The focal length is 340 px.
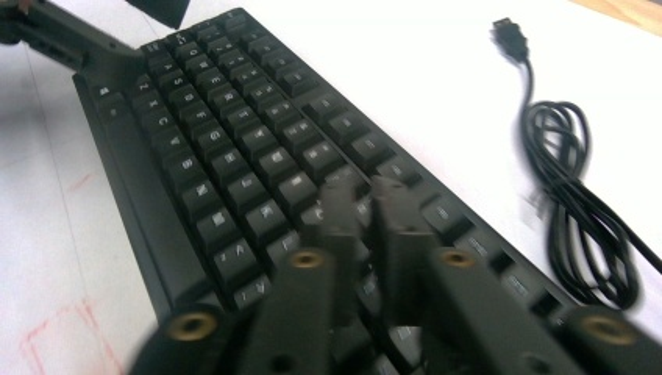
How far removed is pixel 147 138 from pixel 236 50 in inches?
3.18

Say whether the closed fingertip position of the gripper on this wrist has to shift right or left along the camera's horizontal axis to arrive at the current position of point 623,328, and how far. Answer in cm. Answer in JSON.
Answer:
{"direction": "right", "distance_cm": 3.8}

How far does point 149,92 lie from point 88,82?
0.05 m

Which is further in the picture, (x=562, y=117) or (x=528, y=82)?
(x=528, y=82)

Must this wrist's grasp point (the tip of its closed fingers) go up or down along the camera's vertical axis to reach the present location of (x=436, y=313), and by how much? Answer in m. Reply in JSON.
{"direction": "down", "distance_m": 0.019}

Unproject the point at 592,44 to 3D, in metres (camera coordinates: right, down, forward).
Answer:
(0.189, -0.102, 0.242)

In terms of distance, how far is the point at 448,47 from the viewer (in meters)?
0.25

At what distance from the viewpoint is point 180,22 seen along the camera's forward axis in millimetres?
199

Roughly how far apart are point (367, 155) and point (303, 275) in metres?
0.10

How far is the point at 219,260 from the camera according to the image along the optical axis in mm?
134

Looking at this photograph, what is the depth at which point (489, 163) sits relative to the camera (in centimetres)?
18.3

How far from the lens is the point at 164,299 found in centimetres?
13.2

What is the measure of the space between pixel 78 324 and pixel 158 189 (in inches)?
2.52

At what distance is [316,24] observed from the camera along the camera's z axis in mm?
271

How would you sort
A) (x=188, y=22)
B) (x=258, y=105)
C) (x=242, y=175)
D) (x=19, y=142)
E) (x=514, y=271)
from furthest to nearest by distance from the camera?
1. (x=188, y=22)
2. (x=19, y=142)
3. (x=258, y=105)
4. (x=242, y=175)
5. (x=514, y=271)

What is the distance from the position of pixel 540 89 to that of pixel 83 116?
0.971 feet

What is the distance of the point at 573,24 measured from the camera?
25.9cm

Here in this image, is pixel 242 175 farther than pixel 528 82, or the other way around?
pixel 528 82

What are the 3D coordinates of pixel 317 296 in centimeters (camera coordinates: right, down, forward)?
(-0.2, 2.0, 6.1)

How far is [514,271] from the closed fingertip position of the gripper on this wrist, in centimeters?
6.5

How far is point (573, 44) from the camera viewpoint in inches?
9.57

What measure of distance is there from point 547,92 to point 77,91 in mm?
298

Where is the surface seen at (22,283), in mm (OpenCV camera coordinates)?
(-140, 44, 153)

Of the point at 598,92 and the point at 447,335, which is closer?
the point at 447,335

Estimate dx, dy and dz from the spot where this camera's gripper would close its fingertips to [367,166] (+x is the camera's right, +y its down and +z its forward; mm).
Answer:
(9, -16, 46)

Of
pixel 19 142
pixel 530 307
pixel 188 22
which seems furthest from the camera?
pixel 188 22

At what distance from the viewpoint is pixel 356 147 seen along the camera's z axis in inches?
6.39
